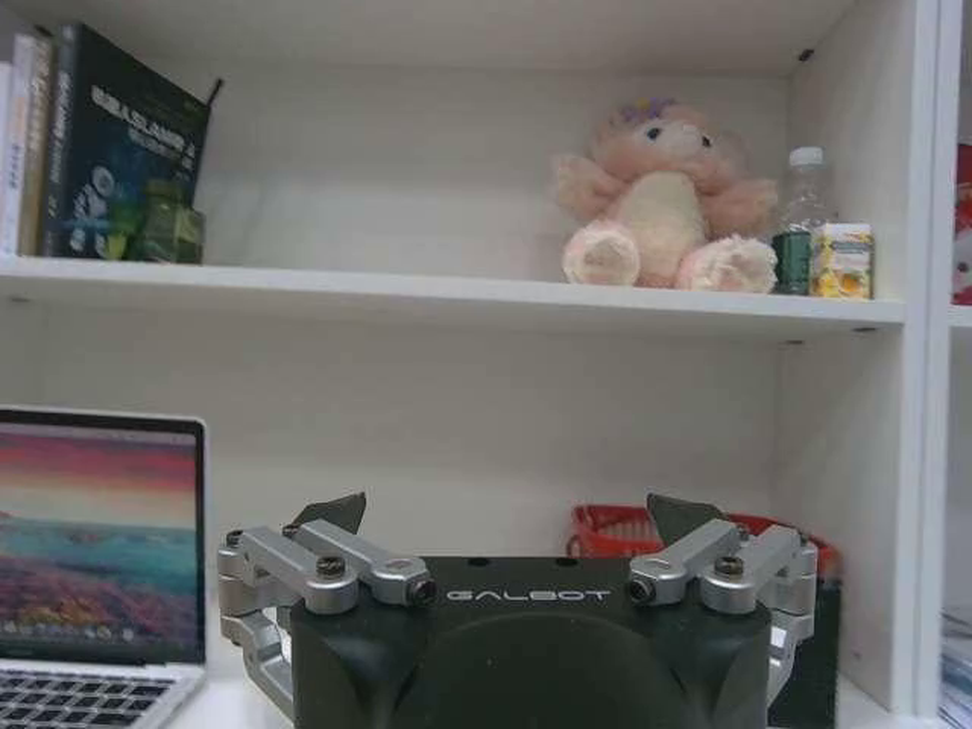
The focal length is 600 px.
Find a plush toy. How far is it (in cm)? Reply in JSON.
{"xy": [653, 199], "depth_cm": 63.2}
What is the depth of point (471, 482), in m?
0.749
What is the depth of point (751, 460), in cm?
73.3
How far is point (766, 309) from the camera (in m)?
0.507
